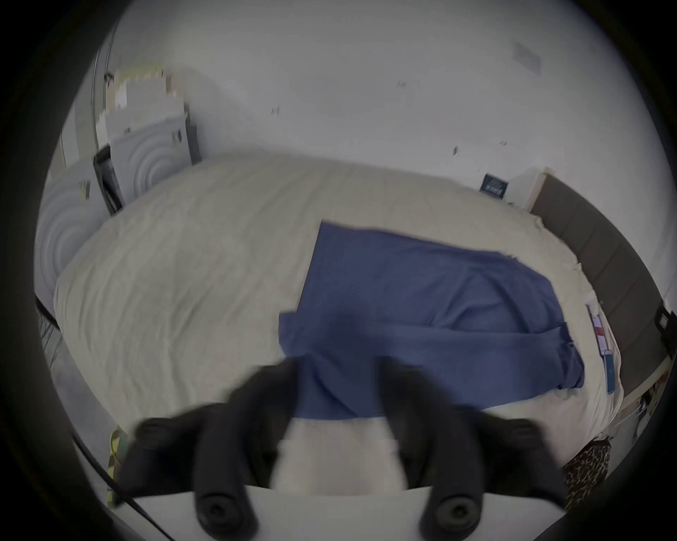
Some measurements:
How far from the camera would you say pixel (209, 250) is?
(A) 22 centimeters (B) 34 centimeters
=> (B)
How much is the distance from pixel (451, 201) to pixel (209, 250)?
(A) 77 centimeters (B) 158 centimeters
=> (A)
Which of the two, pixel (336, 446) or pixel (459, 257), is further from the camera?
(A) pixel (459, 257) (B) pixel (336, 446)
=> (A)
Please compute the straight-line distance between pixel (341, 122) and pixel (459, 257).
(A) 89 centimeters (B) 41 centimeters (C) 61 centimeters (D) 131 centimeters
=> (A)
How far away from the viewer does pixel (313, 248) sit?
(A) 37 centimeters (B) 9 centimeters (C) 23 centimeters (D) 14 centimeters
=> (A)
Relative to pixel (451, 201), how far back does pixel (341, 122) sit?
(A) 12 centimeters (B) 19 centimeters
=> (B)
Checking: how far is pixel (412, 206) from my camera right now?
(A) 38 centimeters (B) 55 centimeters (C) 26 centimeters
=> (B)
